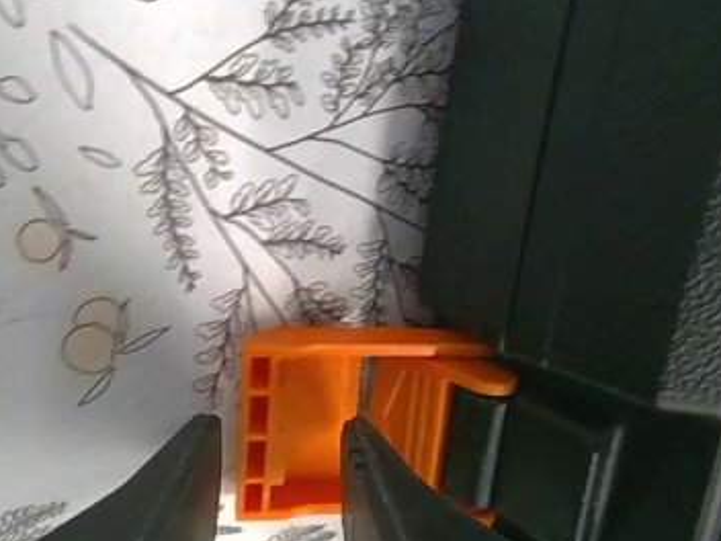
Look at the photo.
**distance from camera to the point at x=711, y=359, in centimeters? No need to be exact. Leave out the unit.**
12

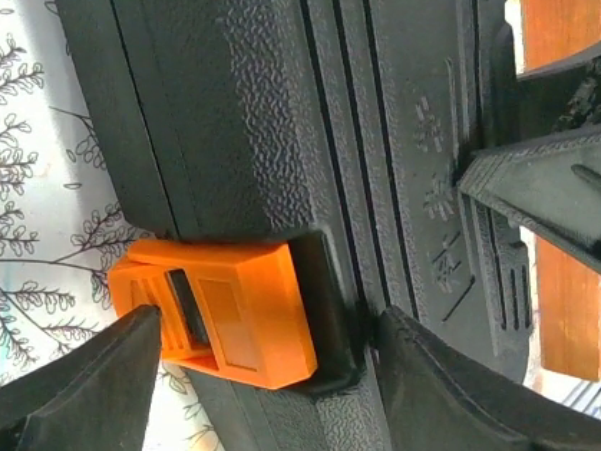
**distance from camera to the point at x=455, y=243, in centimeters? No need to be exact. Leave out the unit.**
19

